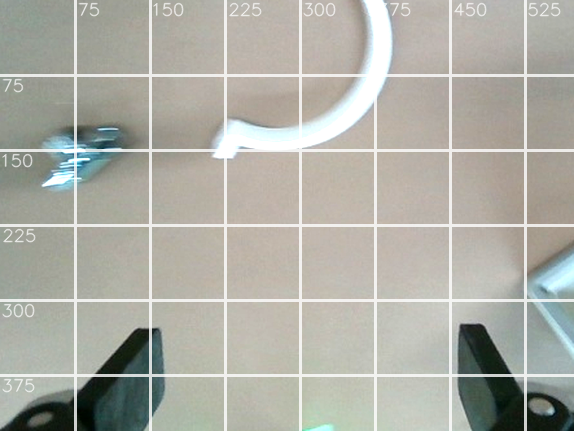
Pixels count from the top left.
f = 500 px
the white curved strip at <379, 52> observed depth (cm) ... 38.7
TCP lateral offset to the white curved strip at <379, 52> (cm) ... 3.6 to the right
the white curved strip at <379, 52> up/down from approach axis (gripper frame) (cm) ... 11.5 up
